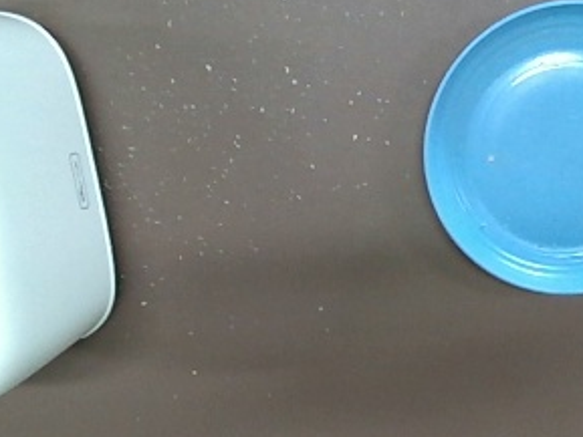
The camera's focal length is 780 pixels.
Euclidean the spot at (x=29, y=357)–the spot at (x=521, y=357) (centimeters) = 33.3
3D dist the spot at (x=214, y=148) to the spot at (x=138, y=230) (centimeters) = 8.4
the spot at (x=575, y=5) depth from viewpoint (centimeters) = 49.2
